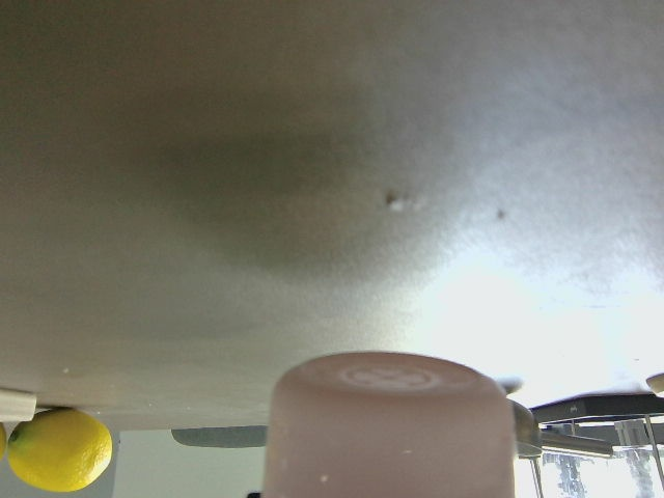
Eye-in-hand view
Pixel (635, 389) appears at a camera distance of 46.0 cm.
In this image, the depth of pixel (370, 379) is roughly 10.6 cm.
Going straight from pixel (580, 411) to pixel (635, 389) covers 7.7 cm.
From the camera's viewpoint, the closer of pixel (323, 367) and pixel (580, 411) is pixel (323, 367).
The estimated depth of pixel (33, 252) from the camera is 10.1 cm.
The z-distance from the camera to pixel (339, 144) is 6.9 cm.
